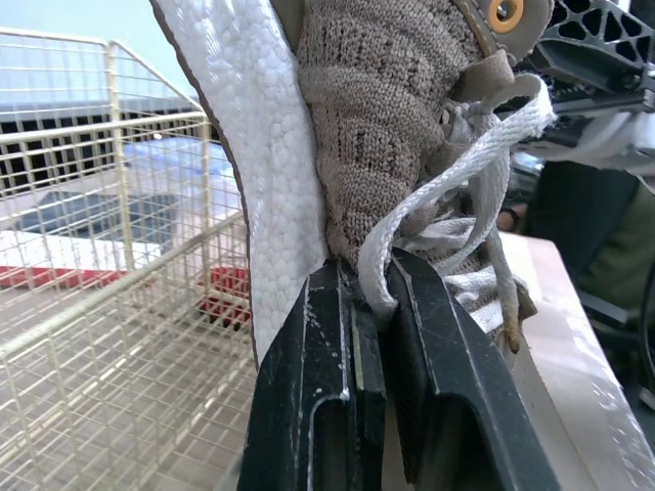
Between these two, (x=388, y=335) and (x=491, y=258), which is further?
(x=491, y=258)

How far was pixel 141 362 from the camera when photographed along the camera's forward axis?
32.4cm

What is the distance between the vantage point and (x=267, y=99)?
0.103 meters

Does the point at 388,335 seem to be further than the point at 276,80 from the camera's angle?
No

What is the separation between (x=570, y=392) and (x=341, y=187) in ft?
1.172

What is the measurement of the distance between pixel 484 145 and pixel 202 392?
0.289 meters

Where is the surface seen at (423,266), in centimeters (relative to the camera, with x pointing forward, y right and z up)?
(7.7, 1.8, -0.5)

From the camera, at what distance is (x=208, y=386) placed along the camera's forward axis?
0.307 metres

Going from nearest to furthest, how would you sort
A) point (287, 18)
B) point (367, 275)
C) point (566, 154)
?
point (367, 275), point (287, 18), point (566, 154)

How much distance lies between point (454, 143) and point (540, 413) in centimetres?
30.5

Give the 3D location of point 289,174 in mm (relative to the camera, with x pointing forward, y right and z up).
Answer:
(101, -10, 17)

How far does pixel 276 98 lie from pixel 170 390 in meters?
0.266

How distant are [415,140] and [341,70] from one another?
0.023m

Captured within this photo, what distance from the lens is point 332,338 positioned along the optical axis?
0.062m

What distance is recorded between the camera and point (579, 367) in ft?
1.233

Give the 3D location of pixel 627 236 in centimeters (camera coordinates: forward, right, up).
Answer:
(87.3, 65.0, 1.1)

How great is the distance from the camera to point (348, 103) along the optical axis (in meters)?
0.087

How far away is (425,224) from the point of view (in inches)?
4.00

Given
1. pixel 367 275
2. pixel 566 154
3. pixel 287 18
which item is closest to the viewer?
pixel 367 275

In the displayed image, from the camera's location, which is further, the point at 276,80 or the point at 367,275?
the point at 276,80

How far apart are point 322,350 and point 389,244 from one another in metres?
0.024

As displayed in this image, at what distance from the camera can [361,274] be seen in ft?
0.246

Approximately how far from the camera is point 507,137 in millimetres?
75
